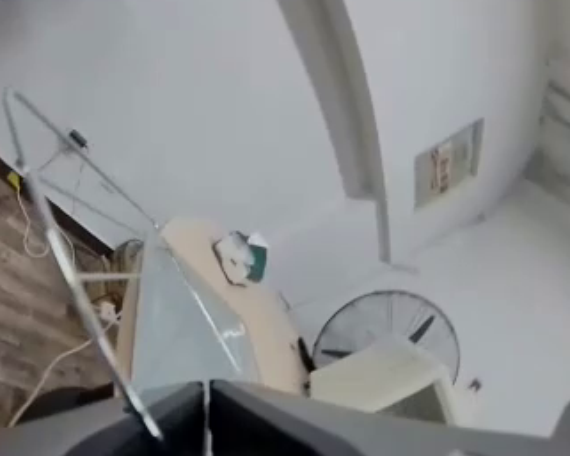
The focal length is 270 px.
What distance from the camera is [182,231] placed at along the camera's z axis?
1.246 ft

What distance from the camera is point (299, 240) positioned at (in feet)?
5.168

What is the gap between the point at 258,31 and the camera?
866 mm

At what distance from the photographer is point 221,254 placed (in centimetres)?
47.6

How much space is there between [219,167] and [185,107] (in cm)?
30.1

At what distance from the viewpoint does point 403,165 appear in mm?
1387

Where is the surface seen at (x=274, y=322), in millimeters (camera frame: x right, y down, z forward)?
(-21, 246, 686)

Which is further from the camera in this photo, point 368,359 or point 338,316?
point 338,316

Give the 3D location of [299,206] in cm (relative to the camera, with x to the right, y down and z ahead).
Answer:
(7.7, -11.3, 147.0)

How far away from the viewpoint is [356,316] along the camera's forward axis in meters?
1.329

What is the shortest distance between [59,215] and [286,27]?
1227 millimetres

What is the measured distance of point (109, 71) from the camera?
2.359 feet

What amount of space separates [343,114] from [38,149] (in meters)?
1.295

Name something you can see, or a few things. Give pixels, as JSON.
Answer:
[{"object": "tray", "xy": [180, 320]}, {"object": "rack", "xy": [64, 254]}]

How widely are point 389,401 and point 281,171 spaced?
3.451ft

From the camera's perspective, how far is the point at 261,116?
1.075 m

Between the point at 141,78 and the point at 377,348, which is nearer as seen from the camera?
the point at 377,348

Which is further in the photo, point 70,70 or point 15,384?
point 70,70
